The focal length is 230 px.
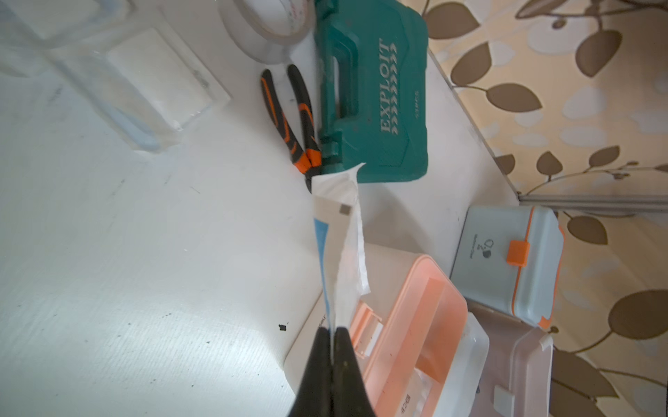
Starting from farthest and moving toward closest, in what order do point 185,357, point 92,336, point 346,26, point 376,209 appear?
point 376,209 → point 346,26 → point 185,357 → point 92,336

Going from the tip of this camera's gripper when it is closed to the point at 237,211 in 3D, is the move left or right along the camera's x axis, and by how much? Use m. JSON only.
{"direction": "left", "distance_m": 0.114}

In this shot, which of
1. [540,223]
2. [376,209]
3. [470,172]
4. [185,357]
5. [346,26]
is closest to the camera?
[185,357]

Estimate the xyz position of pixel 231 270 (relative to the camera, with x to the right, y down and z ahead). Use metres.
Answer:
(-0.121, 0.070, 0.276)

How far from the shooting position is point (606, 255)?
24.52 inches

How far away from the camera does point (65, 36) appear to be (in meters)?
0.193

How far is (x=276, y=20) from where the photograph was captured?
29.4 cm

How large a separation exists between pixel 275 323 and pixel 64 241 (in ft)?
0.731

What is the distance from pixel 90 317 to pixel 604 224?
1.077m

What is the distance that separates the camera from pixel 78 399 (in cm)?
20.9

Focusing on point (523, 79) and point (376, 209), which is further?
point (523, 79)

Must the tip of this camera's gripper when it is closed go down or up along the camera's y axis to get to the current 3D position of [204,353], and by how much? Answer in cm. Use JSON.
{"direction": "down", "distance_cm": 10.6}

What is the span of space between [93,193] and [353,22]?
329mm

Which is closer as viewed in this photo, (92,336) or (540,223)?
(92,336)

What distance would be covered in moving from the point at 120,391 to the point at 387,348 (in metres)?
0.278

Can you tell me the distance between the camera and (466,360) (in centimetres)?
41.3

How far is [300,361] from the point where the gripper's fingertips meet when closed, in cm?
24.9

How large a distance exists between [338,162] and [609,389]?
802 millimetres

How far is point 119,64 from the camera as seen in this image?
0.212m

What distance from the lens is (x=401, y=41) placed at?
34.2 cm

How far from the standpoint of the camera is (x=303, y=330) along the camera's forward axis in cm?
32.7

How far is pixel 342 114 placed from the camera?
33.4 centimetres

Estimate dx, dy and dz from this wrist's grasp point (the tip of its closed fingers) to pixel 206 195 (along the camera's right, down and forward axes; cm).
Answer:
(-14.0, -6.3, 16.3)

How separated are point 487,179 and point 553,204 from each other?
11.62 inches

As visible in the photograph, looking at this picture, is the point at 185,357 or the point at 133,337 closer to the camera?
the point at 133,337

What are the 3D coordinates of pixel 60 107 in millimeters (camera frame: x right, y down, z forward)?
(-229, -79, 195)

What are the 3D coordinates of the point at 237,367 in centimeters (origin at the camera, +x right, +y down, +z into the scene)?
(-11.7, 18.4, 28.5)
